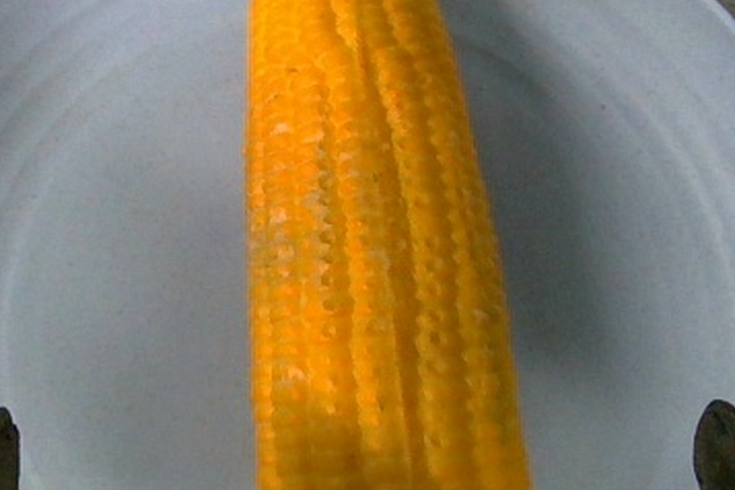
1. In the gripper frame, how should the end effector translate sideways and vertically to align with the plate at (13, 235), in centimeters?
7.0 cm to the left / 2.1 cm down.
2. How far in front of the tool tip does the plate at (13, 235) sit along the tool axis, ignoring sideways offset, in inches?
3.4 in.
